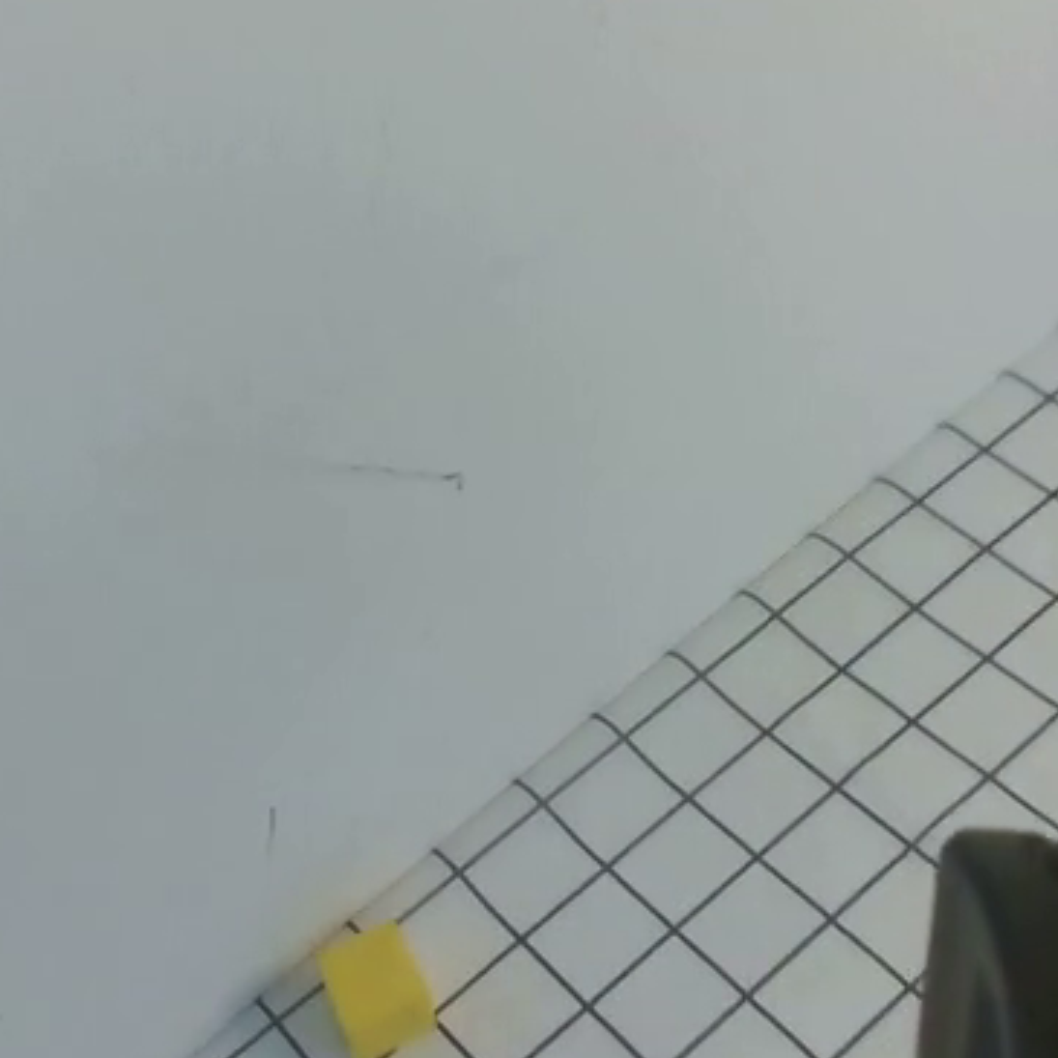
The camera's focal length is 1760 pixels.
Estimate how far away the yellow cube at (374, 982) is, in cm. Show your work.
True size ≈ 4.6 cm
Endpoints: (356, 938), (399, 1045)
Apparent size = √((399 − 356)² + (1045 − 938)²) = 115 px
Depth = focal length × true size / apparent size = 1760 × 4.6 / 115 = 70.4 cm
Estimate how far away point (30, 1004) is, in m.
0.632
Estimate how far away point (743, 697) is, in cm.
82.2
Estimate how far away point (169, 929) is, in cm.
66.5
